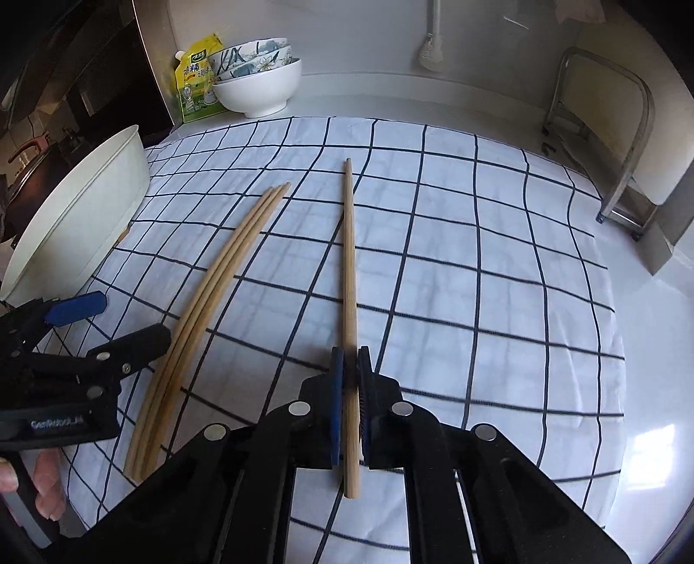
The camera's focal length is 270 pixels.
Q1. Is the spot at pixel (314, 128) more than 500mm from where the picture was taken?
A1. no

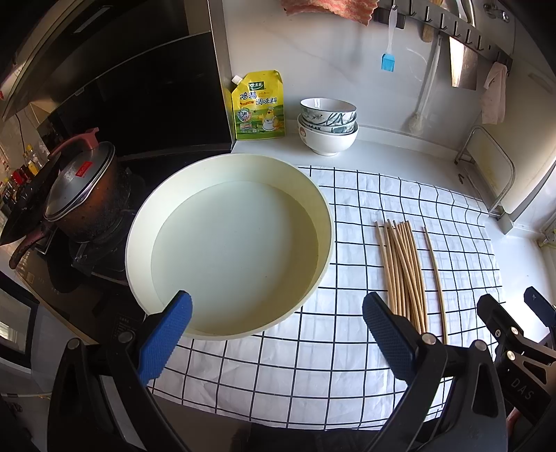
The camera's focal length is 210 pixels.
Q2. Is the spot at pixel (136, 112) more than 200mm from where the picture was taken?
A2. yes

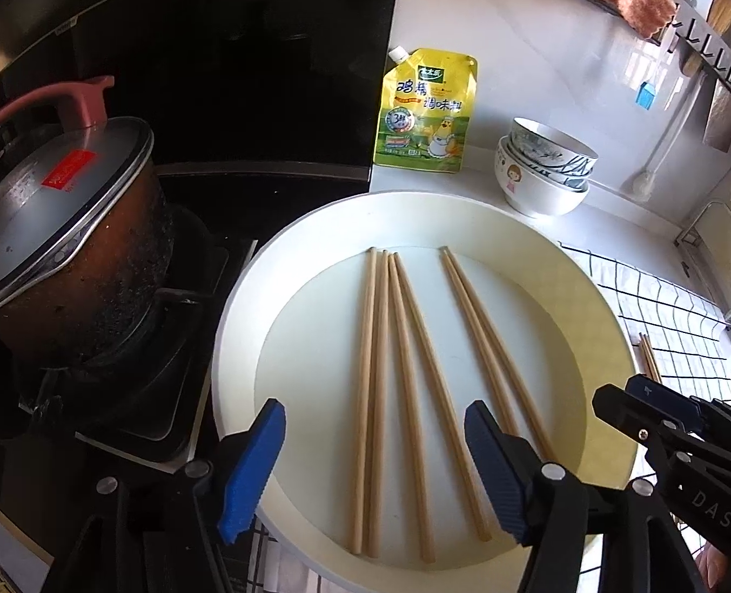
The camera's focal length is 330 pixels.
Q3. Is the spot at pixel (601, 263) more than 500mm from where the picture was taken?
A3. no

